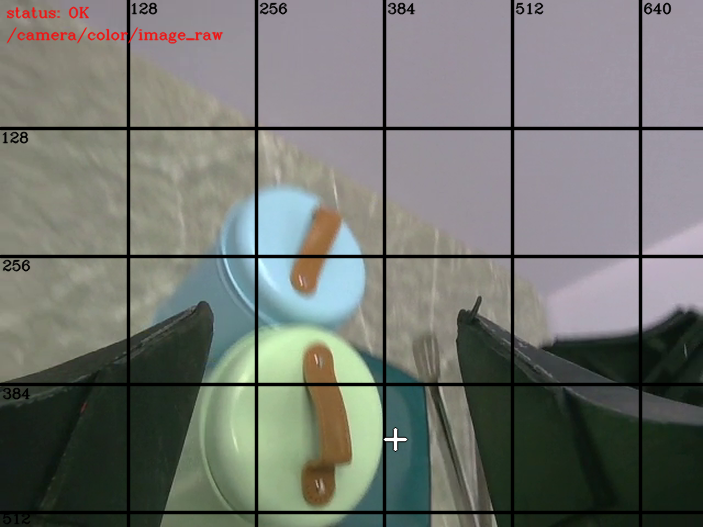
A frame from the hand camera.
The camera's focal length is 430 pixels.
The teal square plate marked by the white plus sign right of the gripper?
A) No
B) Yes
B
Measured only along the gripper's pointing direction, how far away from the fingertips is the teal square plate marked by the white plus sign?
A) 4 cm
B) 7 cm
B
